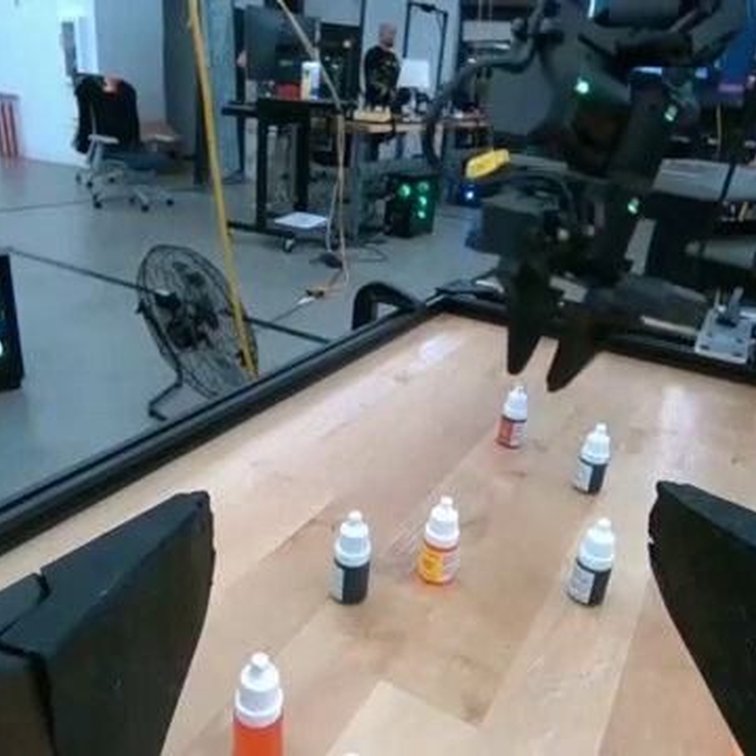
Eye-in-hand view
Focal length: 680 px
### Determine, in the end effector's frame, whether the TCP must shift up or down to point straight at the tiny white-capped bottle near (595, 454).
Down

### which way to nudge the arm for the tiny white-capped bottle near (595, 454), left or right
Right

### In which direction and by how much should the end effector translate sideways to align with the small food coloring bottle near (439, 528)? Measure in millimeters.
Right by 29 mm

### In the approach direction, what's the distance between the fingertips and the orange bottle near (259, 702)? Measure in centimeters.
10.1 cm

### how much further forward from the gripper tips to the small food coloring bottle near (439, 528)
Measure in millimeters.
217 mm

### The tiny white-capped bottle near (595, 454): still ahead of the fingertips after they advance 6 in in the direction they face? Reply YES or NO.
YES

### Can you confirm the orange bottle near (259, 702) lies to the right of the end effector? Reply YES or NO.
NO

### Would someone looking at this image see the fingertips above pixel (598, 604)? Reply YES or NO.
YES

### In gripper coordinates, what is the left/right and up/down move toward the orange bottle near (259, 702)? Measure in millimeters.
Left by 50 mm; down by 142 mm

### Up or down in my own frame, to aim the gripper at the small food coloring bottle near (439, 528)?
Down

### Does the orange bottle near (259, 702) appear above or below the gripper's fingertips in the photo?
Below

